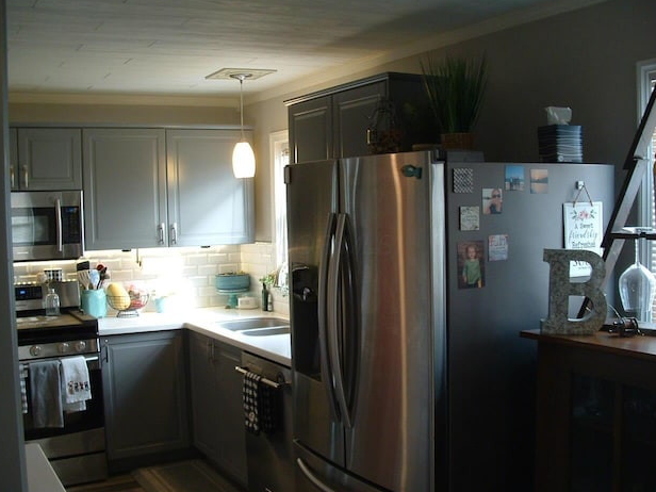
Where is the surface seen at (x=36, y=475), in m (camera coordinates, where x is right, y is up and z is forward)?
(-0.81, -0.64, 2.10)

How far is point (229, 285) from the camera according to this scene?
5.51 meters

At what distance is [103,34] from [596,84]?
211 centimetres

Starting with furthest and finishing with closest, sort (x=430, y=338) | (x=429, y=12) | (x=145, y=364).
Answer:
(x=145, y=364)
(x=429, y=12)
(x=430, y=338)

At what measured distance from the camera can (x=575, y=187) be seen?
9.19 feet

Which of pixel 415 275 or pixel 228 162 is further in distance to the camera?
pixel 228 162

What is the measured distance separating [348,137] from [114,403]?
2410 mm

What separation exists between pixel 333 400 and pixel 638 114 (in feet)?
5.11

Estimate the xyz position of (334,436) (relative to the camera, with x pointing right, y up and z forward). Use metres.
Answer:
(0.03, -0.76, 3.00)

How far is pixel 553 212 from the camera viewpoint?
277 centimetres

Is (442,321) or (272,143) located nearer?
(442,321)

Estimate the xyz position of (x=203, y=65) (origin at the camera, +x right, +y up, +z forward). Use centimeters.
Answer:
(-69, 100, 419)

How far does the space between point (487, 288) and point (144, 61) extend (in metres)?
2.37

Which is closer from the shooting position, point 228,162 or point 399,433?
point 399,433

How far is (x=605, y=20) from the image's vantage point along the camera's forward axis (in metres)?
2.84

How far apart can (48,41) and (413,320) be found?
7.10 ft

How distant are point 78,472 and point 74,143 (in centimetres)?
208

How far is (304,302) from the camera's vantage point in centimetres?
322

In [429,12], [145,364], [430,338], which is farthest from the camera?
[145,364]

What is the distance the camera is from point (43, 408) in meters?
4.36

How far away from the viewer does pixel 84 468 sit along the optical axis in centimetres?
463

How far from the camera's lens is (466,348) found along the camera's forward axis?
101 inches

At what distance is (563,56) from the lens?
3029 millimetres
